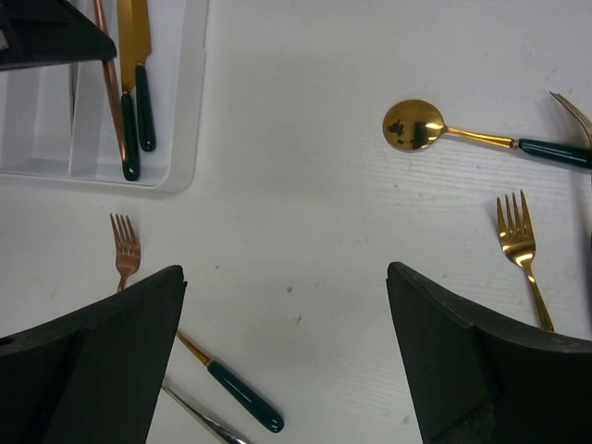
- tool tip to the gold fork located at <520, 232>, distance please
In centimeters, please. Just the number.
= 22.1
